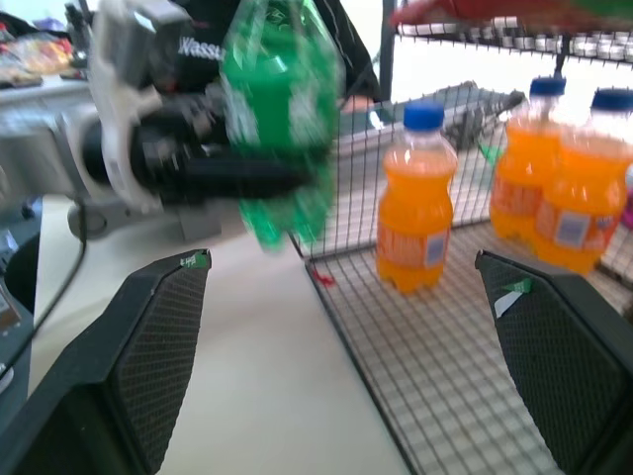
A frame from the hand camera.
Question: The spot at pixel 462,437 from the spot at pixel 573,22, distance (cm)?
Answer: Somewhere around 23.3 centimeters.

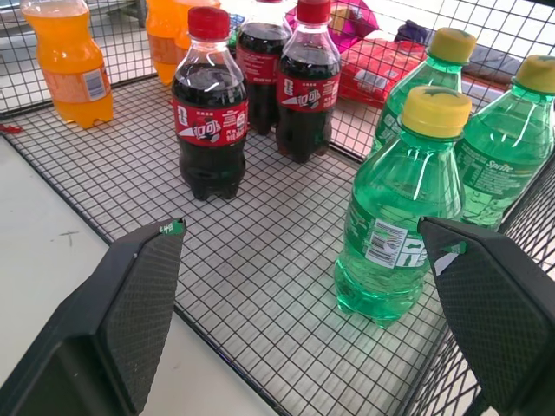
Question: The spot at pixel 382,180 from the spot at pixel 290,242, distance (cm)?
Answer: Somewhere around 13.6 centimeters.

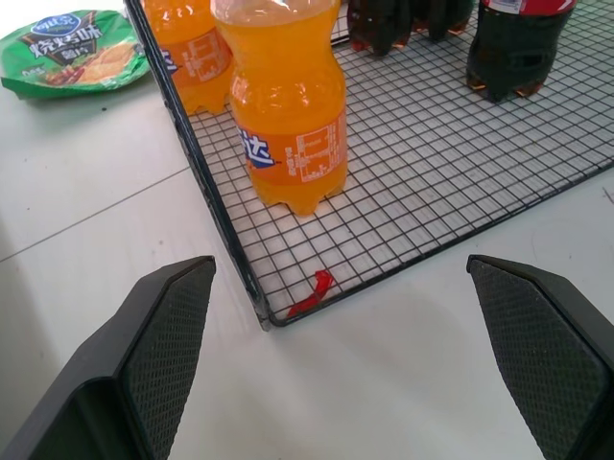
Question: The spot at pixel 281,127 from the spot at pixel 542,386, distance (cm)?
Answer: Somewhere around 15.2 centimeters.

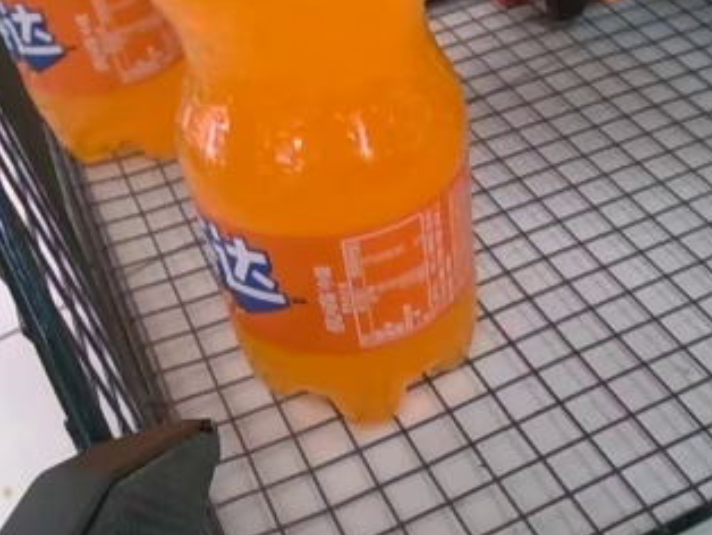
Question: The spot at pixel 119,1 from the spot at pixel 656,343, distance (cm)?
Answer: Somewhere around 19.0 centimeters.

